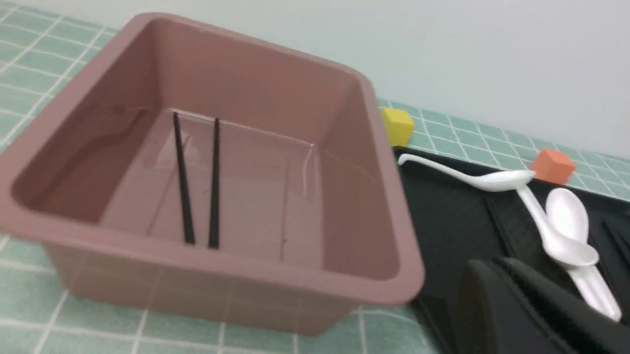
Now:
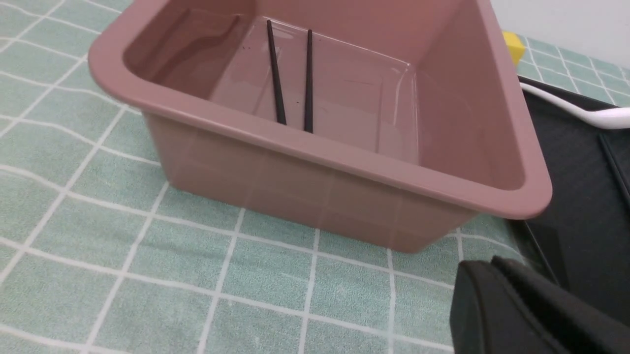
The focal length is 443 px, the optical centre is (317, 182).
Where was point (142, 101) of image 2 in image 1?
[30, 231]
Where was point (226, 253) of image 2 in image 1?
out of view
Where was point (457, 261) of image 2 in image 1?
[360, 337]
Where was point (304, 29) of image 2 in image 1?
[211, 118]
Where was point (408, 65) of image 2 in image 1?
[312, 145]
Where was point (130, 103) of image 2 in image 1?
[17, 235]
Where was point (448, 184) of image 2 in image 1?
[330, 279]
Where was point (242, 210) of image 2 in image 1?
[145, 312]
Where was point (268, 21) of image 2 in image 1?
[175, 113]
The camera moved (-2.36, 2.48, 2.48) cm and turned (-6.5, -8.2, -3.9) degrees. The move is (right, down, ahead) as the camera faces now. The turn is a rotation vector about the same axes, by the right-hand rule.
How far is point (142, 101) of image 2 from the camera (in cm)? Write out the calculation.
Same point in image 1: (30, 231)
Lens distortion: small
Corrected for the turn = (30, 231) rotated by (6.5, 8.2, 3.9) degrees = (113, 163)
Disparity in y = 163 - 101 = 62 px
Pixels from centre = 163 - 182 = -19 px
Depth = (focal length · move down - pixels from centre · move ahead) / disparity = (443 · 2.48 - (-19) · 2.48) / 62 = (1098.64 - (-47.12)) / 62 = 1145.76 / 62 = 18.5 cm
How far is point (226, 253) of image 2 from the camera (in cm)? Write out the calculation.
Same point in image 1: out of view, so can't triangulate
Depth by eye ≈ 24.8 cm
